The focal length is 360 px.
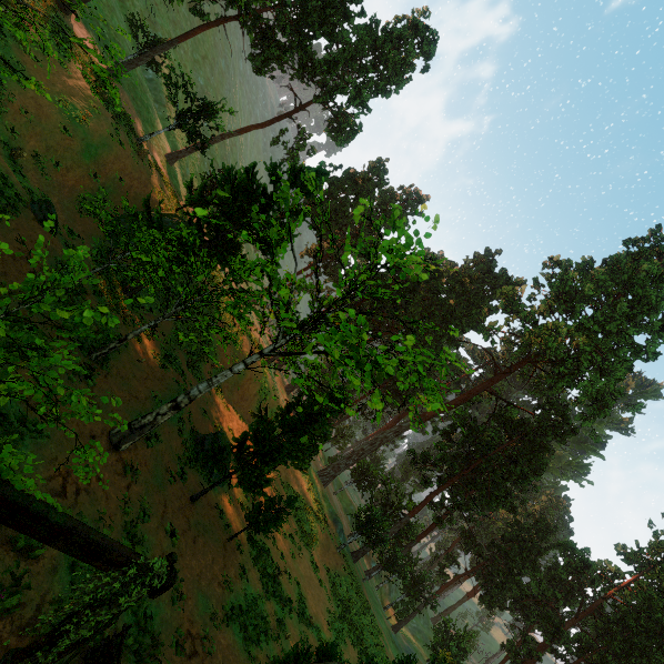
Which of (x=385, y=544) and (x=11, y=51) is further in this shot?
(x=385, y=544)

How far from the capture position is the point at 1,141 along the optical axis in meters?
16.7

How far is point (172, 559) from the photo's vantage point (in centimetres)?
591

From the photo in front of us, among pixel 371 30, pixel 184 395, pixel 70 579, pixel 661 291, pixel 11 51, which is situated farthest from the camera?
pixel 661 291

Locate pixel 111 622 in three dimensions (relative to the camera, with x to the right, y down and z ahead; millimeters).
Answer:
(-3491, 4599, 5684)

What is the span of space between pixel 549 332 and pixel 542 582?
3162cm

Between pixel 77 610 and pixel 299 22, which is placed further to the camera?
pixel 299 22

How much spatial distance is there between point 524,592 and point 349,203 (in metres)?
52.6

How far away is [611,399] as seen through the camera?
122 feet

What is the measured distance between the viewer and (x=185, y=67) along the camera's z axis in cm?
4931

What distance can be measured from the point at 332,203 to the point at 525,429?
3639 centimetres

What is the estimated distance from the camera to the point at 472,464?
40813 mm

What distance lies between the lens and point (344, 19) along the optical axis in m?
32.0

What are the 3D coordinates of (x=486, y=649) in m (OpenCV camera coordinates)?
(33.36, 68.24, 77.04)

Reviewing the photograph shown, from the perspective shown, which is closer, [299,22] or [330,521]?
[299,22]

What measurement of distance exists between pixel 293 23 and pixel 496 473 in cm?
4934

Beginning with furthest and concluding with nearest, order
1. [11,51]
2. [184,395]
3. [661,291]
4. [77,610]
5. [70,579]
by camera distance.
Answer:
[661,291] → [11,51] → [184,395] → [70,579] → [77,610]

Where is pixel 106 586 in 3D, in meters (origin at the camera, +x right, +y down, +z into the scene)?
(-3.34, 3.77, 5.30)

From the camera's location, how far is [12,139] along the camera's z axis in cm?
1723

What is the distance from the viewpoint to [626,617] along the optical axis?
38.3 meters

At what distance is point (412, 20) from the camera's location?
112ft

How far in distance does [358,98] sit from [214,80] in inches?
1521

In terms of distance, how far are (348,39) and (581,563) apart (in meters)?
62.0
